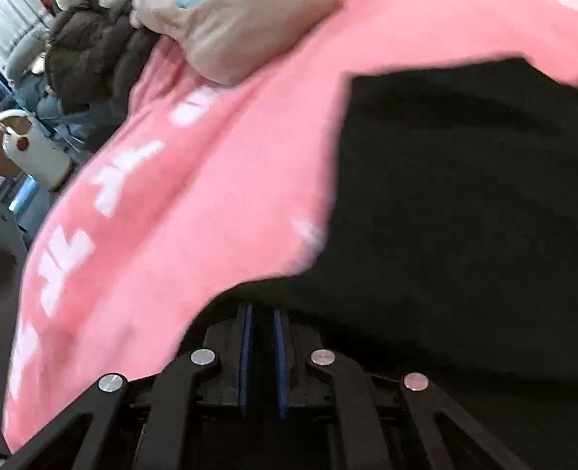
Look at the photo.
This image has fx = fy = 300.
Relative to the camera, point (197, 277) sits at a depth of 18.5cm.
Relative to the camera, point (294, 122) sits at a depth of 22.6cm.
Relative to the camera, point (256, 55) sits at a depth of 32.8cm.
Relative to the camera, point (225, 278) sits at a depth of 17.3cm.
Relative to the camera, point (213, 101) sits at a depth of 36.3cm.
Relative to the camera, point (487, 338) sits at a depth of 8.5cm.
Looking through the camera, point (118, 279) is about 26.5cm away.
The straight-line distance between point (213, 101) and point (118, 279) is 25.5cm.
